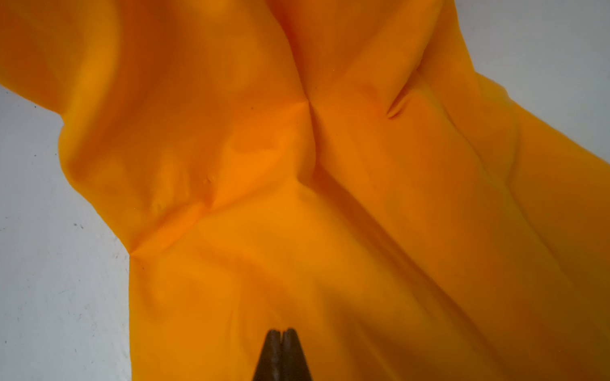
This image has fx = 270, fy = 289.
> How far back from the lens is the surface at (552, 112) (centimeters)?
~20.7 cm.
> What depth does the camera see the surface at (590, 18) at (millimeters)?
~237 mm.
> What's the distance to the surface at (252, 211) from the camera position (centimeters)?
~16.9 cm.
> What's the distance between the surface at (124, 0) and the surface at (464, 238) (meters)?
~0.195 m.
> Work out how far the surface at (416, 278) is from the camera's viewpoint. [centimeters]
~15.7 cm.
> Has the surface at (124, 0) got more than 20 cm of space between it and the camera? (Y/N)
N.
